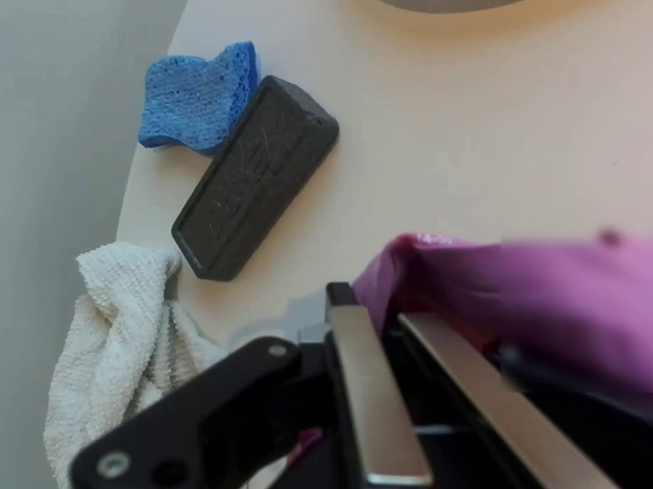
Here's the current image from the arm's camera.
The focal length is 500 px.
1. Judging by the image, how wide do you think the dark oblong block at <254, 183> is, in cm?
5.5 centimeters
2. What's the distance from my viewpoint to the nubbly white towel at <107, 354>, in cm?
32.2 centimeters
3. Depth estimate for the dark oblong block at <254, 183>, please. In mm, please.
289 millimeters
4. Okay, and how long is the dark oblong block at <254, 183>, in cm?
12.9 centimeters
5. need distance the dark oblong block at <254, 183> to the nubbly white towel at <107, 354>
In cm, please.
14.6 centimeters
